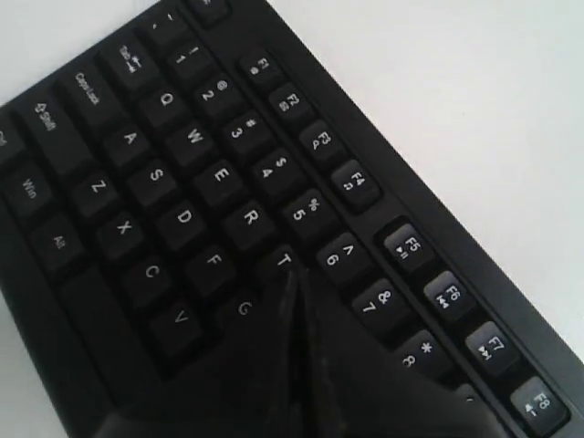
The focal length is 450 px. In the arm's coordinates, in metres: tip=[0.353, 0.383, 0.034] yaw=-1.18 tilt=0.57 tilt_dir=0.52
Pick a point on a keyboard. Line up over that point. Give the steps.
Keyboard: at (193, 159)
Where the gripper would land: (300, 322)
Gap right in the image ≈ -0.040 m
Gap up in the image ≈ 0.056 m
Image right, in the arm's axes = (cos(yaw), sin(yaw)) = (cos(-1.18), sin(-1.18)) = (0.381, -0.925)
Image up, in the arm's axes = (-sin(yaw), cos(yaw)) = (0.925, 0.381)
Move = gap right × image right + gap up × image up = -0.040 × (0.381, -0.925) + 0.056 × (0.925, 0.381) = (0.037, 0.058) m
Goal = tip + move = (0.353, 0.383) + (0.037, 0.058) = (0.390, 0.441) m
Length of the move = √(0.037² + 0.058²) = 0.069 m
Lined up before moving (within 0.02 m)? 0.069 ≥ 0.02, so no
